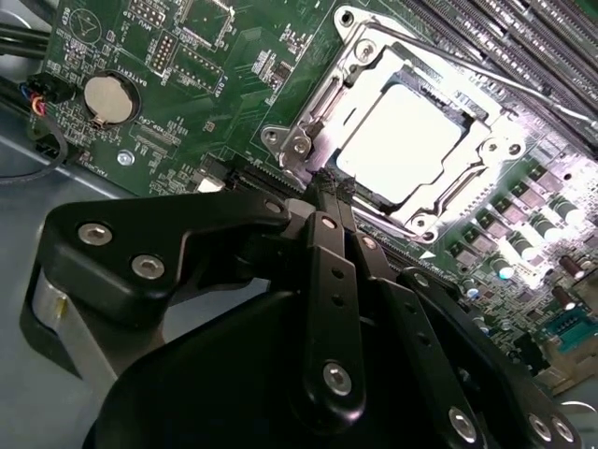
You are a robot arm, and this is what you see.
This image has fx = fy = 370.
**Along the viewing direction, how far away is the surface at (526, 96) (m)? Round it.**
0.15 m

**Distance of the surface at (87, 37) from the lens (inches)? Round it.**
6 in

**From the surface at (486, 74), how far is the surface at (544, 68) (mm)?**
22 mm

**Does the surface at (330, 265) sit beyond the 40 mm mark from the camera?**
yes

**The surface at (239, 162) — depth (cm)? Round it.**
17 cm

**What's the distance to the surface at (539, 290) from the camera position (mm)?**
205 mm

